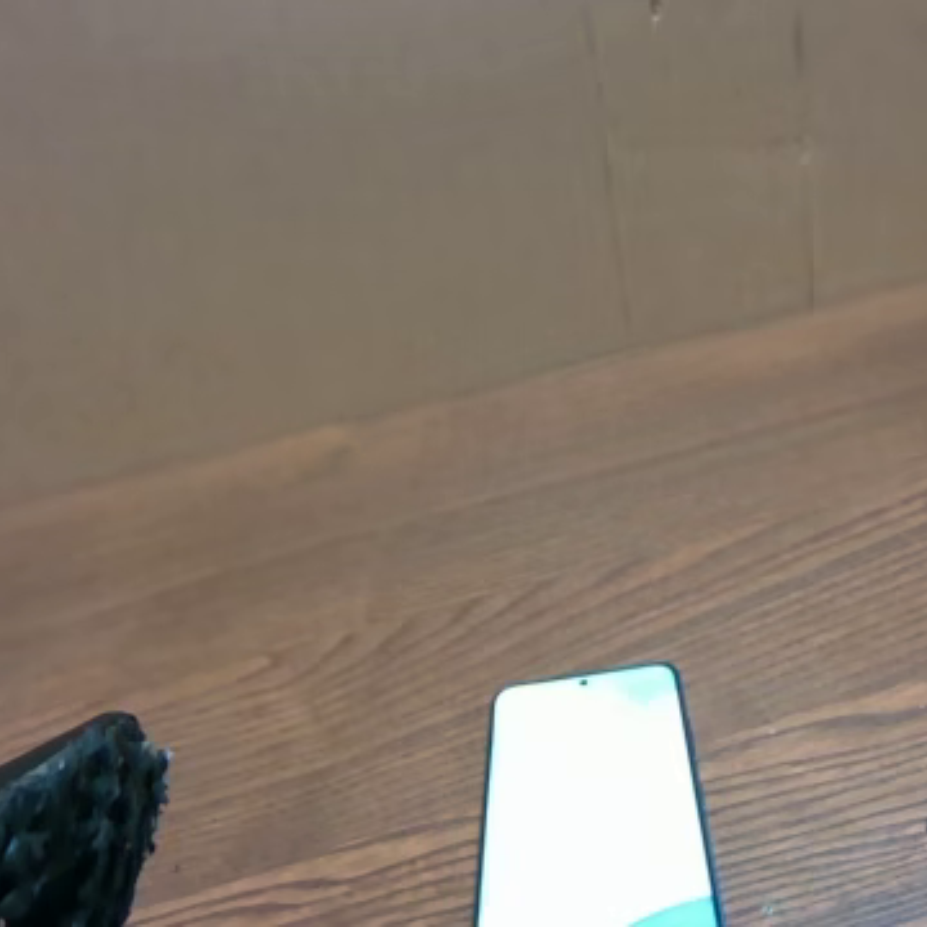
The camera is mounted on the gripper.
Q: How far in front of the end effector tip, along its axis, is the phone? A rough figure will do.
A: 11 cm
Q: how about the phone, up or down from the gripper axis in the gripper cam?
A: down
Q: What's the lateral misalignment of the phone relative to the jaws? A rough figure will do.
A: right 1 cm
